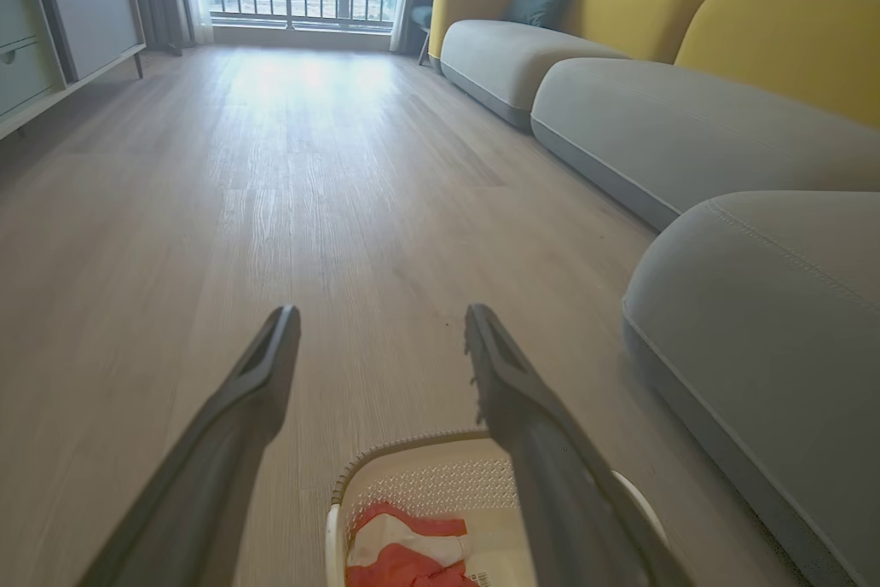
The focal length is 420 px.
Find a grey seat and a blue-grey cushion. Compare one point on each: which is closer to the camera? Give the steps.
Grey seat: at (785, 304), depth ≈ 46.6 cm
Blue-grey cushion: at (539, 5), depth ≈ 228.1 cm
Compare the depths: 46.6 < 228.1
Closer to the camera: grey seat
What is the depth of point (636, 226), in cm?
123.7
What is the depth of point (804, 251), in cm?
46.9
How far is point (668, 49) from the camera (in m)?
1.684
